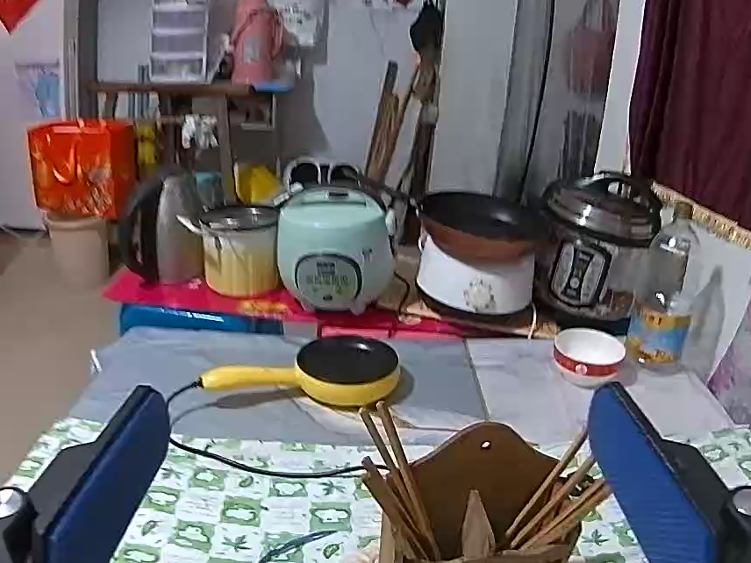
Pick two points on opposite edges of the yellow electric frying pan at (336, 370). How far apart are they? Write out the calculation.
Actual span ≈ 27.3 cm
Opposite edges: (206, 371), (400, 371)
Span in the image = 400 − 206 = 194 px
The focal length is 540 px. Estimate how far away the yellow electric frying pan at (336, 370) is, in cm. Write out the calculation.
Depth = focal length × actual span / span in the image = 540 × 27.3 / 194 = 76.0 cm
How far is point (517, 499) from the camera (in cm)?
40.0
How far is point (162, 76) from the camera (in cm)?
198.0
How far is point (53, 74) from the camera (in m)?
1.95
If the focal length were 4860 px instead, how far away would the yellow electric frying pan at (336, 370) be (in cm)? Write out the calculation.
Depth = focal length × actual span / span in the image = 4860 × 27.3 / 194 = 683.9 cm
